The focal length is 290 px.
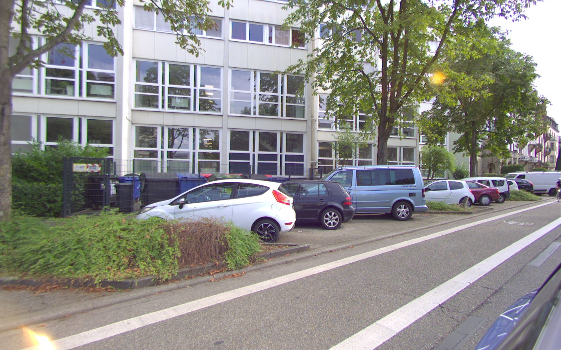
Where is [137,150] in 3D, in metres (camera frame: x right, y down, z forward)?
(-8.29, -1.20, 17.21)

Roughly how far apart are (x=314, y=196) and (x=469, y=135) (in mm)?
22126

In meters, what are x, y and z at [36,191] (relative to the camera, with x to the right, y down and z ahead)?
(-7.41, 0.60, 8.94)

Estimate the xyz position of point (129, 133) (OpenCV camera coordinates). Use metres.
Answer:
(-8.31, -2.06, 16.33)

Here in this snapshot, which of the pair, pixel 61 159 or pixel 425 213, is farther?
pixel 425 213

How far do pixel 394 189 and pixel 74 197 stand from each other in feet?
37.2

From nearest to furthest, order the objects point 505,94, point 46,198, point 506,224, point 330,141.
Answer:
point 46,198 → point 506,224 → point 505,94 → point 330,141

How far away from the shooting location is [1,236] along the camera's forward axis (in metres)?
4.93

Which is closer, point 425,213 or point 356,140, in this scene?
point 425,213

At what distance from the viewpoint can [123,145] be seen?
15.3 meters

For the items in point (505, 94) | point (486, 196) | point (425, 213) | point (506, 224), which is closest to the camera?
point (506, 224)

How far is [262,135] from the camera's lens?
75.2 ft

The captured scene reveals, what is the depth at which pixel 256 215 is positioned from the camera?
645 cm

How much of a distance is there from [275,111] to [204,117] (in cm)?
455

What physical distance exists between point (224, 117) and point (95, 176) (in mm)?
8350

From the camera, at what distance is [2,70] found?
5.18 metres

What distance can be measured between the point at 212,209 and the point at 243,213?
705 millimetres

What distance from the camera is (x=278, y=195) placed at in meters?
6.62

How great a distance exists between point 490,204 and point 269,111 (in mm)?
14563

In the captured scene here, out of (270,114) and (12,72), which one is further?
(270,114)

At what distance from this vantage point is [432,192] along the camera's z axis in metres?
14.9

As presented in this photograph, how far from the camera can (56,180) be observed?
9449mm

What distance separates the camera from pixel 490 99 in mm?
21062
